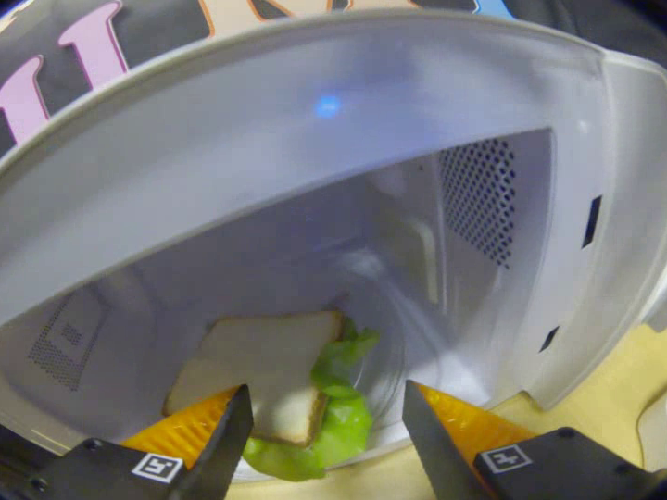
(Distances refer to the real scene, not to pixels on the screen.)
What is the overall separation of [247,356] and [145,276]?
0.676ft

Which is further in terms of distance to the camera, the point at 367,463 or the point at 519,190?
the point at 367,463

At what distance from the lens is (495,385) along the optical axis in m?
0.143

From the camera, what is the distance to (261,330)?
0.641 ft

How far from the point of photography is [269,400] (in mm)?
141

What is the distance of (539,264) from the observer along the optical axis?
9.2cm

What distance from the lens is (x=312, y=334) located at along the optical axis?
0.179 meters

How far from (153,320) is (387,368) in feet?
0.865

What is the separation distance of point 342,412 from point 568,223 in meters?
0.145

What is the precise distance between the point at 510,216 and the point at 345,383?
12.5 cm

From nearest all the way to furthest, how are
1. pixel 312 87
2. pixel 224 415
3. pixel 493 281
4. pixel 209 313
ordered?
pixel 312 87 → pixel 224 415 → pixel 493 281 → pixel 209 313

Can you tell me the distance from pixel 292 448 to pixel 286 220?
260mm

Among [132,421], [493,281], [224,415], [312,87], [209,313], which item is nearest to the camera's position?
[312,87]

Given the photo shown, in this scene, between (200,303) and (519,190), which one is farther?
(200,303)

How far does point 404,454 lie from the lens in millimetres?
164

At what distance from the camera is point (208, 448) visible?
2.85 inches

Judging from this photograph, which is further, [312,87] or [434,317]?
[434,317]

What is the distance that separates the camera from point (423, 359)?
0.619ft

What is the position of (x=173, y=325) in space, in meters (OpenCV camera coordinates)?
(-0.169, 0.089, 0.272)

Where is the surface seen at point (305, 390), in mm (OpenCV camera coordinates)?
(-15, 85, 142)

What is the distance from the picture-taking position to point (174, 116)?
0.133 ft

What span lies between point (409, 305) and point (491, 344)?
4.15 inches

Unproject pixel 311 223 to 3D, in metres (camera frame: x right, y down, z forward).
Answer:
(-0.024, -0.034, 0.331)
